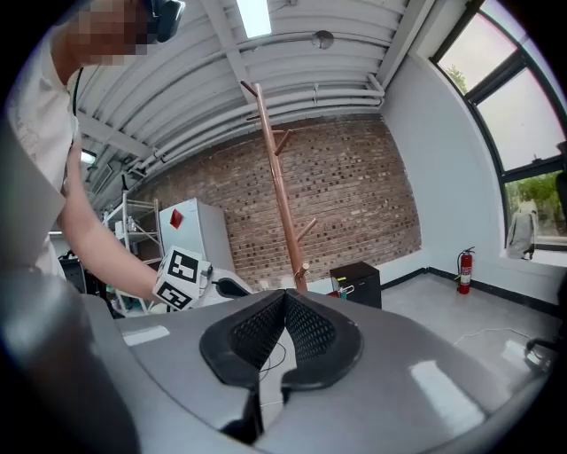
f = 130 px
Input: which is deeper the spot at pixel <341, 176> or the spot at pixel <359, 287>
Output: The spot at pixel <341, 176>
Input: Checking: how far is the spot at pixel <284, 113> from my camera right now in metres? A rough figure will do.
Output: 1.4 metres
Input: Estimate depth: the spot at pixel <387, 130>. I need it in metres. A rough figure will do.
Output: 1.5 metres
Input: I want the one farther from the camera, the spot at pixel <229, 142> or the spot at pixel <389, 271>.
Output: The spot at pixel <229, 142>
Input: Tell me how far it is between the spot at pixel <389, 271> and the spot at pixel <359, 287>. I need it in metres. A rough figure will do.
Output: 0.8 metres
